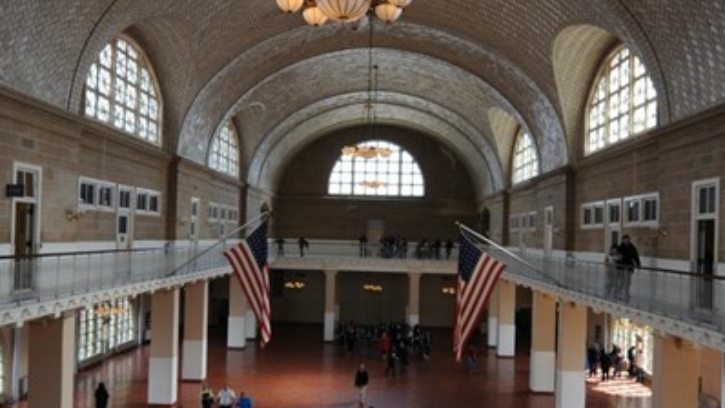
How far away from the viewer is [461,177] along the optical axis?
49.9 meters

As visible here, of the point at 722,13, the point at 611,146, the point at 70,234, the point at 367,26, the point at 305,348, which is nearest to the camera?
the point at 722,13

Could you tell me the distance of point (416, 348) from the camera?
3437 cm

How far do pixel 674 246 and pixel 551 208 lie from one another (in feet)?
40.7

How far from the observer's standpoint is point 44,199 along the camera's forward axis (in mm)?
16673

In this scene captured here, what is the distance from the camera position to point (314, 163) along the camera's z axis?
49.6 metres

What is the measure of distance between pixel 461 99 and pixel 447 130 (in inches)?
325

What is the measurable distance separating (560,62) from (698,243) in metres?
10.0

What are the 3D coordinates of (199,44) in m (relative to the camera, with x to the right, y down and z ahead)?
(-5.15, -5.02, 24.74)

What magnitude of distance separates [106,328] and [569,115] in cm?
1876

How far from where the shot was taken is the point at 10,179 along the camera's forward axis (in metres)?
15.0

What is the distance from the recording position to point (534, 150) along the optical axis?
3136 centimetres

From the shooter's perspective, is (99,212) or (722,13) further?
(99,212)

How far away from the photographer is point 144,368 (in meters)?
28.6

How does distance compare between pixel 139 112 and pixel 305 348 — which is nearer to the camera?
pixel 139 112

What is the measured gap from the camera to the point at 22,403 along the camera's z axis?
21520mm

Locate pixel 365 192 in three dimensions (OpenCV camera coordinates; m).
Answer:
(0.17, -0.74, 49.51)

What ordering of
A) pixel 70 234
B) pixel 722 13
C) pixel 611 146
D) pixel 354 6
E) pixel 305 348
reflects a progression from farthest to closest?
pixel 305 348 > pixel 611 146 > pixel 70 234 > pixel 722 13 > pixel 354 6

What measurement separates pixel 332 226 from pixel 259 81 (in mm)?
19878

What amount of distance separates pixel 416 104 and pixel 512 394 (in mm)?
20100

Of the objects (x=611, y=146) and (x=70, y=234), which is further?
(x=611, y=146)

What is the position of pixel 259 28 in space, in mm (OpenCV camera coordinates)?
(-3456, -5888, 26312)

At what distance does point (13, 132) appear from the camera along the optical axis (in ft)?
49.5
